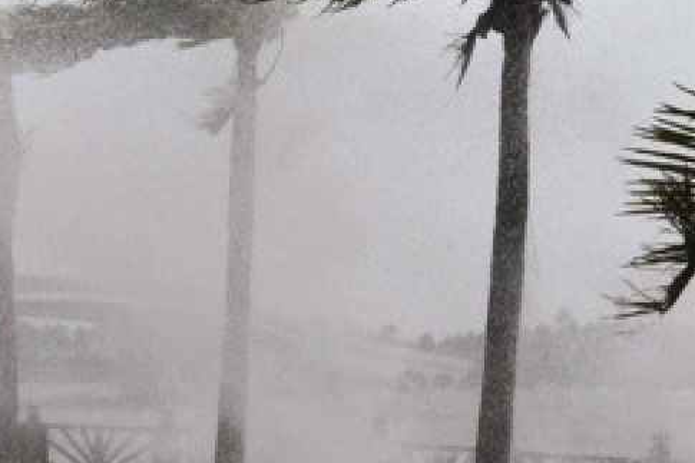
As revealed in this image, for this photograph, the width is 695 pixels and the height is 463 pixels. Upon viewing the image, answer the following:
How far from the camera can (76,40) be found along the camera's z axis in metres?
21.9

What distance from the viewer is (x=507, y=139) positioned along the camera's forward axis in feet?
50.5

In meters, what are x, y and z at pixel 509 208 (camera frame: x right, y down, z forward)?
(1.44, -0.21, 15.40)

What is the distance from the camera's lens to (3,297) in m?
26.6

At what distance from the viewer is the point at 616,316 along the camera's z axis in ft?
29.9

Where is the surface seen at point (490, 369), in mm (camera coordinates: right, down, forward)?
(1260, 1212, 15336)

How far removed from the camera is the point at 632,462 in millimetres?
18874

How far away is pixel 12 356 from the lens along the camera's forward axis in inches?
1059

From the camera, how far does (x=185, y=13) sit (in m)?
20.4

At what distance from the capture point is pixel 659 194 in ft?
28.5

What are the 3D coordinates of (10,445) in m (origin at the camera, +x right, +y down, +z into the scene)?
(-4.96, 3.15, 25.11)

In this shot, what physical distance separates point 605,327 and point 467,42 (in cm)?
3990

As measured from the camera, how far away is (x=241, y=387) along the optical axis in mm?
20427
